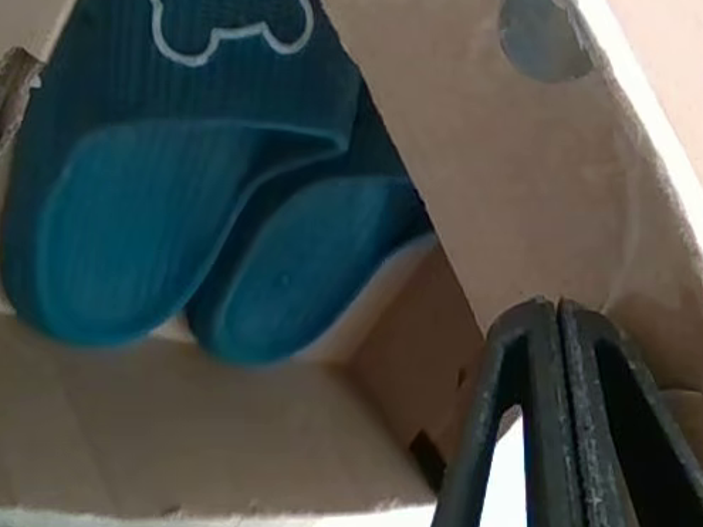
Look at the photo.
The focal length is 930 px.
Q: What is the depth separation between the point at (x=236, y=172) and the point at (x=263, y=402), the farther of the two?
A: 81 millimetres
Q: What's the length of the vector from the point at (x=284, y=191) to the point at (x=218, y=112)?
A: 61 millimetres
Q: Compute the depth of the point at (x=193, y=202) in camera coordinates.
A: 401 millimetres
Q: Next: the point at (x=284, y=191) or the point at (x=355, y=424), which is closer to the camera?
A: the point at (x=284, y=191)
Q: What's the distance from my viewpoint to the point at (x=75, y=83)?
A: 348 millimetres
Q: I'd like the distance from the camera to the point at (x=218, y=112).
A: 364 millimetres
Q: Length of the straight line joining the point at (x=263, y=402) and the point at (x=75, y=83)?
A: 198 millimetres
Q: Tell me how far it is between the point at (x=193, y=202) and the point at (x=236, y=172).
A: 22 millimetres
